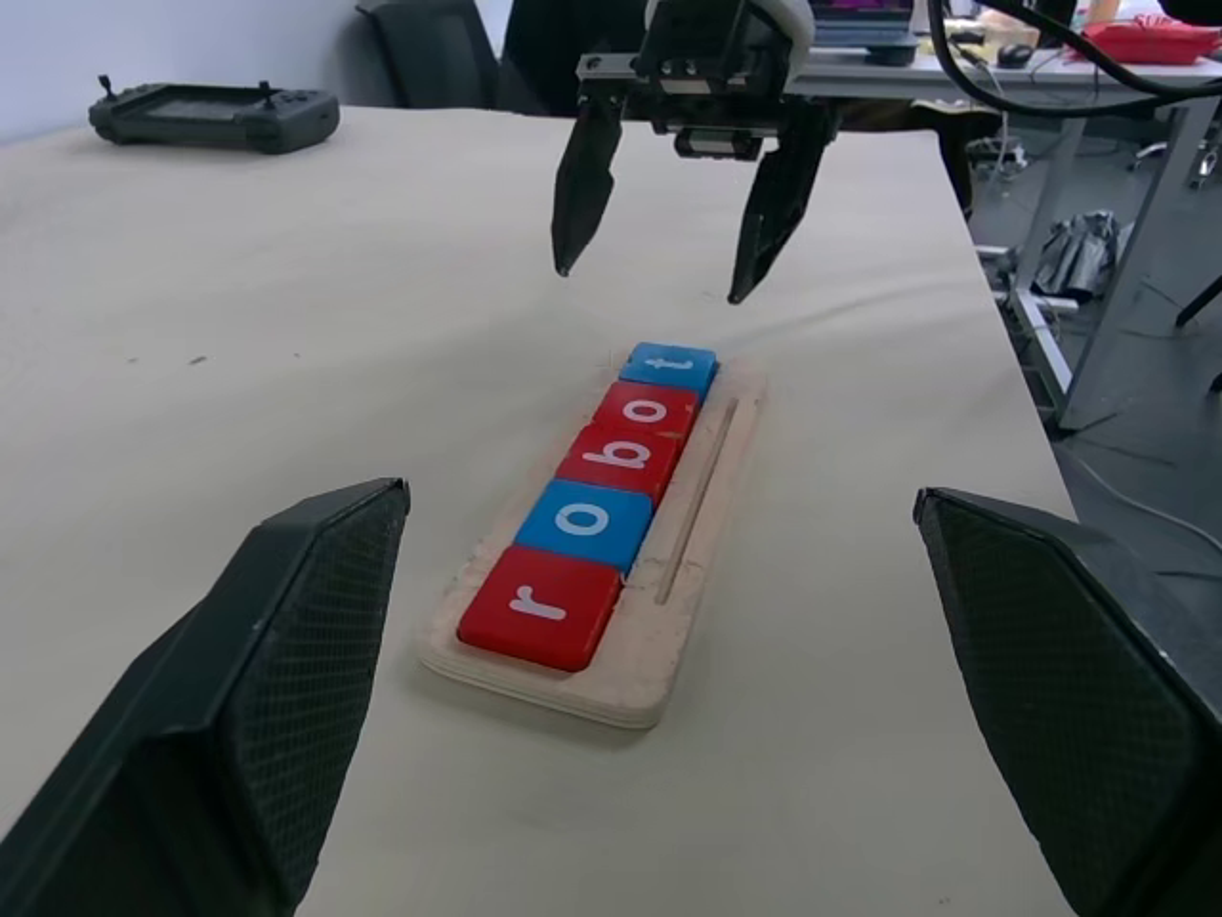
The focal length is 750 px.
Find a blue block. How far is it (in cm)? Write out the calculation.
Pixel: (579, 520)
Edges: (536, 507), (645, 535)
Size in pixels = √((645 - 536)² + (535 - 507)²) = 113 px
Actual size ≈ 3.1 cm
Distance from the camera = focal length · actual size / size in pixels = 750 · 3.1 / 113 = 20.6 cm
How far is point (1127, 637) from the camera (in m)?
0.062
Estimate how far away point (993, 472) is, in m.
0.245
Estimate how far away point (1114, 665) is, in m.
0.063
